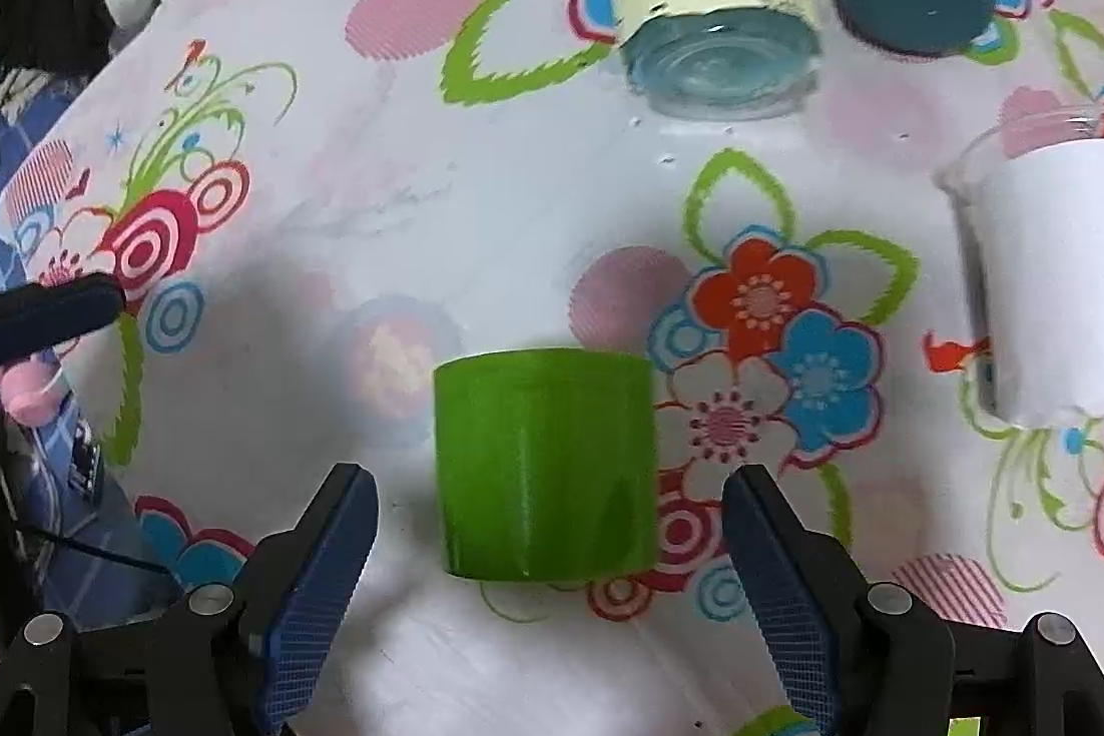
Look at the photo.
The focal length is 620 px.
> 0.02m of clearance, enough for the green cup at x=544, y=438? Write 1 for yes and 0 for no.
0
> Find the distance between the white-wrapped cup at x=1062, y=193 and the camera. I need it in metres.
~0.113m
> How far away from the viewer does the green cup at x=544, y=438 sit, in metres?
~0.119m
